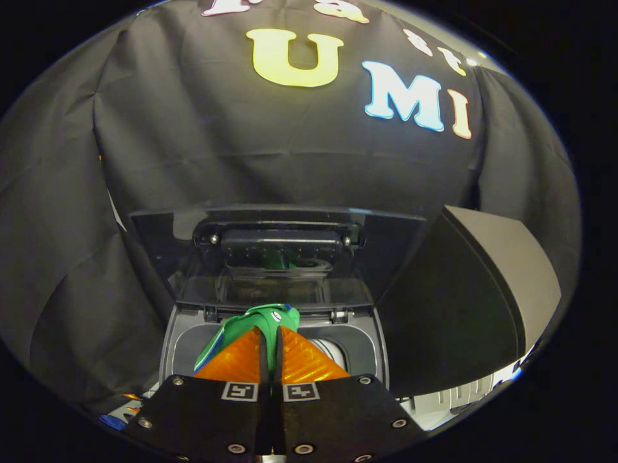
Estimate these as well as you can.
**How far does the washing machine @ (368, 350) lie from the point of view of this shot?**
Estimated at 30.1 cm.

**Could you estimate how far the drum @ (330, 350) is from the camera?**
That's 33.0 cm.

**Quick one: depth of pixel (216, 199)?**
It's roughly 60.9 cm from the lens.

**Looking at this photo, what's the depth of pixel (375, 359)?**
Depth: 27.9 cm.

